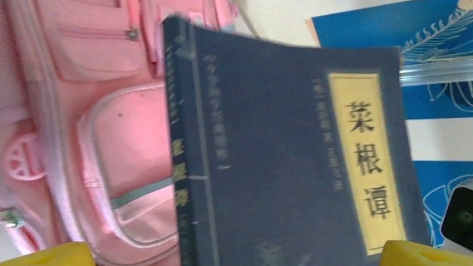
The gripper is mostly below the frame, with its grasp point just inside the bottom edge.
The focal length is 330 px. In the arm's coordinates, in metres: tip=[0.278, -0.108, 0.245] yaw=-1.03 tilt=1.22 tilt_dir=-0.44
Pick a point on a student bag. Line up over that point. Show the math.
Student bag: pixel (123, 154)
Where the gripper would land: left of the image
Gap right in the image ≈ 0.128 m
Gap up in the image ≈ 0.041 m
Image right, in the arm's axes = (cos(yaw), sin(yaw)) = (cos(-1.03), sin(-1.03)) = (0.515, -0.857)
Image up, in the arm's axes = (-sin(yaw), cos(yaw)) = (0.857, 0.515)
Move = gap right × image right + gap up × image up = 0.128 × (0.515, -0.857) + 0.041 × (0.857, 0.515) = (0.101, -0.089) m
Target = tip + move = (0.278, -0.108) + (0.101, -0.089) = (0.379, -0.197) m
Distance to move = √(0.101² + (-0.089)²) = 0.135 m
Already lined up (within 0.02 m)? 0.135 ≥ 0.02, so no
